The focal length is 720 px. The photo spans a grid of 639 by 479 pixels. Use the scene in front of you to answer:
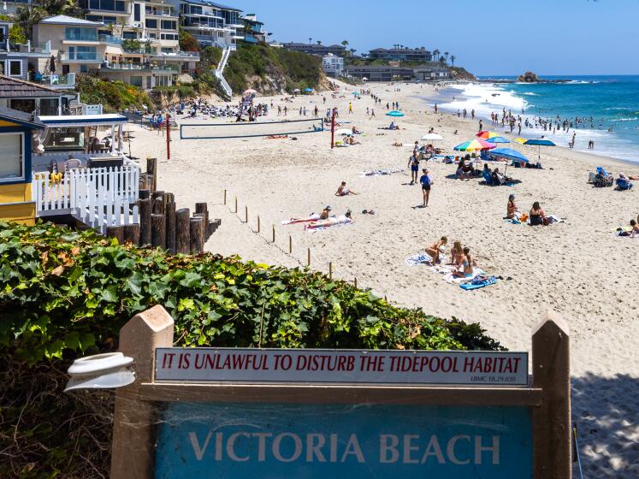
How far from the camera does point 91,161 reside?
1647 centimetres

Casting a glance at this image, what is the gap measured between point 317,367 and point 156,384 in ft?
2.83

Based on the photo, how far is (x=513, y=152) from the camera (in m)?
30.1

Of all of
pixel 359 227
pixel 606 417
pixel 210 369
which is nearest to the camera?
pixel 210 369

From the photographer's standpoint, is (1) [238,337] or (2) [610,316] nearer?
(1) [238,337]

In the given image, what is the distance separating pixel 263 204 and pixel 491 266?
8897mm

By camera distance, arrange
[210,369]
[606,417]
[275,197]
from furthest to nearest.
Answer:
1. [275,197]
2. [606,417]
3. [210,369]

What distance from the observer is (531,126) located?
220ft

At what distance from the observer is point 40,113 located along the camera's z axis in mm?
24020

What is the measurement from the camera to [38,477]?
193 inches

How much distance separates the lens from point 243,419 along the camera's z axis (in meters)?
3.90

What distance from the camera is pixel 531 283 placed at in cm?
1520

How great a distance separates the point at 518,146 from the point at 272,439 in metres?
42.0

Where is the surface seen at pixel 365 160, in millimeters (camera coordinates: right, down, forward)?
(2215, -3792, 34340)

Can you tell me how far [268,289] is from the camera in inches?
225

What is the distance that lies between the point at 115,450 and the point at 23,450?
1359 millimetres

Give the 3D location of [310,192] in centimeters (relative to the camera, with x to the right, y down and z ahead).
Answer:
(-33, -167, 2529)

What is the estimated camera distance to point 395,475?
3.95 metres

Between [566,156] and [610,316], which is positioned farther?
[566,156]

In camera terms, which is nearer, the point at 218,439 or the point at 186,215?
the point at 218,439

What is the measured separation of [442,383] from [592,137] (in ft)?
190

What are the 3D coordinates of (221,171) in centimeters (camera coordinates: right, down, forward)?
(-407, -284, 3005)

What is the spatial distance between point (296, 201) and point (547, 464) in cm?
2004
